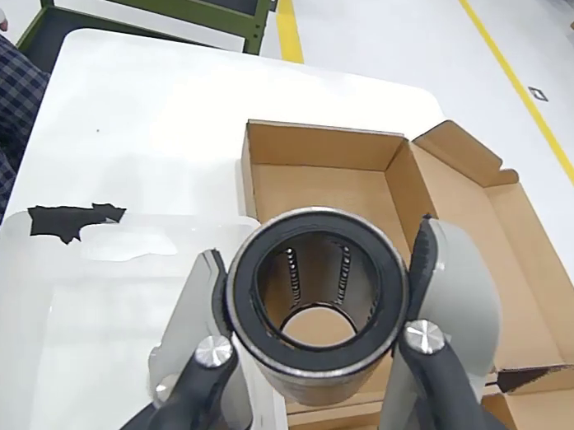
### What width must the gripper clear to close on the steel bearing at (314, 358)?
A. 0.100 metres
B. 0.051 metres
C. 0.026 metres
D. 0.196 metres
B. 0.051 metres

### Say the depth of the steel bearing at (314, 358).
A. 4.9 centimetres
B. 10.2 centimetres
B. 10.2 centimetres

